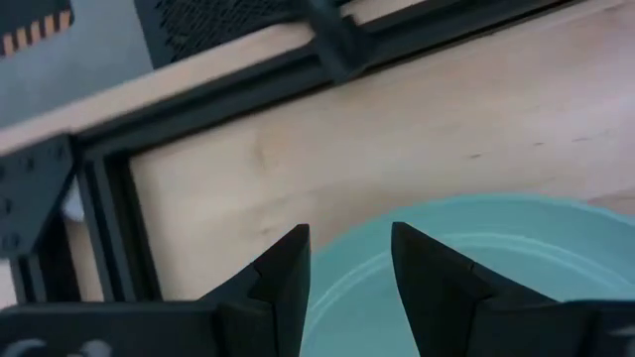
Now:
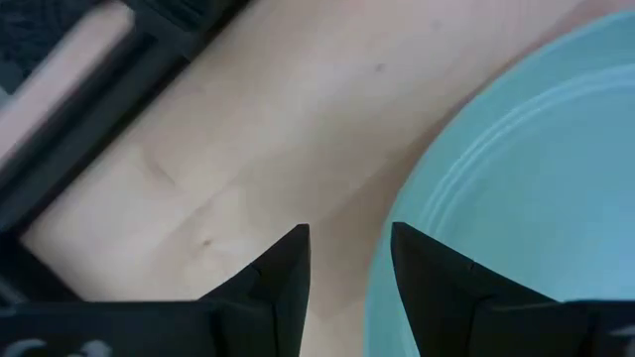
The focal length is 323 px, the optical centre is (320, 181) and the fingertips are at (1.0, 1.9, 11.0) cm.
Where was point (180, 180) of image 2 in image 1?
[270, 172]
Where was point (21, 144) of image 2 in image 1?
[175, 93]
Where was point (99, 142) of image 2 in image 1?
[229, 116]
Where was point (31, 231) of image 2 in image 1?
[140, 158]
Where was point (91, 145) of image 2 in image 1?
[223, 115]
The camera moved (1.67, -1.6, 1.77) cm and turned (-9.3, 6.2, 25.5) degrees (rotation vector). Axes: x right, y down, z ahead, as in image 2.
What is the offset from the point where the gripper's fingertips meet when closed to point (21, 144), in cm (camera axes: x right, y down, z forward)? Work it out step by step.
Match in image 1: (175, 93)
Lens distortion: small
Corrected for the turn = (175, 93) rotated by (9.3, -6.2, -25.5) degrees = (85, 117)
Disparity in x = 85 - 21 = 64 px
Pixels from centre = 85 - 320 = -235 px
Depth = (focal length * move right - pixels from centre * move ahead) / disparity = (323 * 1.67 - (-235) * 1.77) / 64 = (539.41 - (-415.95)) / 64 = 955.36 / 64 = 14.9 cm
Right of the camera ~ -14.0 cm
Down from the camera ~ -1.8 cm
Offset = (right, down, depth) - fingertips = (-14.0, -1.8, 14.9) - (1.0, 1.9, 11.0) = (-15.0, -3.7, 3.9) cm
Would closing now pinch that exact spot? no
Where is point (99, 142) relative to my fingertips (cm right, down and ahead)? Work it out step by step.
Match in image 1: (229, 116)
Lens distortion: small
Corrected for the turn = (229, 116) rotated by (9.3, -6.2, -25.5) degrees = (154, 115)
Disparity in x = 154 - 99 = 55 px
Pixels from centre = 154 - 320 = -166 px
Depth = (focal length * move right - pixels from centre * move ahead) / disparity = (323 * 1.67 - (-166) * 1.77) / 55 = (539.41 - (-293.82)) / 55 = 833.23 / 55 = 15.1 cm
Right of the camera ~ -10.5 cm
Down from the camera ~ -1.9 cm
Offset = (right, down, depth) - fingertips = (-10.5, -1.9, 15.1) - (1.0, 1.9, 11.0) = (-11.5, -3.8, 4.1) cm
Would closing now pinch that exact spot? no
